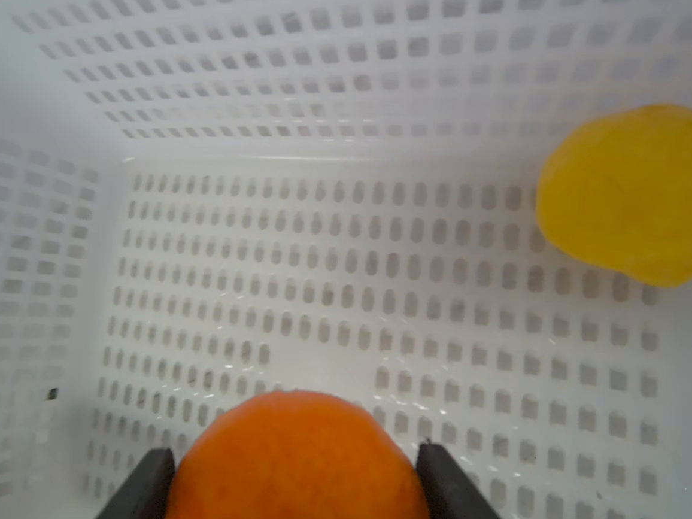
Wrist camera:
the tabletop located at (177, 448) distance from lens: not in the image
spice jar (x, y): no spice jar visible
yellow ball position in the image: (645, 193)
